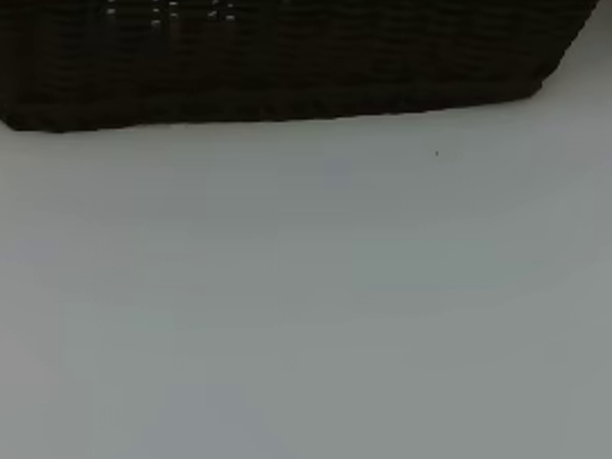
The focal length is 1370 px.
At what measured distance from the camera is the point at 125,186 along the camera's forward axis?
532 millimetres

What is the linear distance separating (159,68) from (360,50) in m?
0.08

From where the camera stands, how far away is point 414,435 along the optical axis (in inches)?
18.39

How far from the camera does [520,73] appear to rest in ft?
1.90

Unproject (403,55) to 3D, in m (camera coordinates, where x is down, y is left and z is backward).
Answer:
(-0.068, -0.039, -0.550)

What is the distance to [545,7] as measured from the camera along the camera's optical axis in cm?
54.5

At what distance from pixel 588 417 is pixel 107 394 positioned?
17.0 cm

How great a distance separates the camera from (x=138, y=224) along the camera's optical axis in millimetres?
518

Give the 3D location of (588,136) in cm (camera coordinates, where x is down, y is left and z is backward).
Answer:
(-4.0, -12.2, -59.7)

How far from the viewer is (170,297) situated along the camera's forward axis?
1.624 feet

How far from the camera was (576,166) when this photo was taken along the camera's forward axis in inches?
22.87

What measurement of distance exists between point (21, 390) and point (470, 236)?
0.617ft

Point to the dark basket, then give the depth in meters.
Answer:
(263,21), 0.515 meters

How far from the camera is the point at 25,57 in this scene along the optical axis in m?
0.50

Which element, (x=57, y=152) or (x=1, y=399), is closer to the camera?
(x=1, y=399)

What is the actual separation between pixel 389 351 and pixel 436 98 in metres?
0.13
